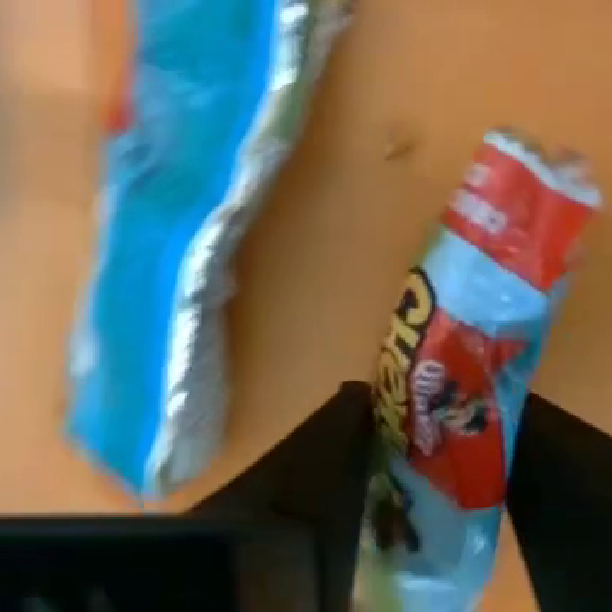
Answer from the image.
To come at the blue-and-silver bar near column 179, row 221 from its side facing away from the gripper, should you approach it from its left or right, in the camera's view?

left

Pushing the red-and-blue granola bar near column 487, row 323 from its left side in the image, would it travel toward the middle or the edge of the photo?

the edge

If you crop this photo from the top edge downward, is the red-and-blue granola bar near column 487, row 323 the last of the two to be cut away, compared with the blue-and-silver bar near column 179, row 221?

yes

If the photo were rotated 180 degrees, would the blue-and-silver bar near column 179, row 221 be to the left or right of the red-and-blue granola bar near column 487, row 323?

right

